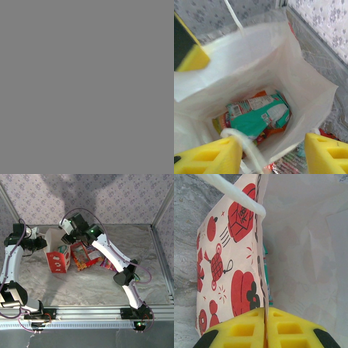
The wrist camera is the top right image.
What's the depth to the teal packet @ (258,116)? Answer in centimetres. A rough figure will do.
33 centimeters
Please find the distance between the orange-yellow packet @ (219,123) and the gripper's fingertips. Answer in centimetres. A rough figure will do.
31 centimeters
Should you shift left or right to be lined up with the teal packet @ (258,116)?
left
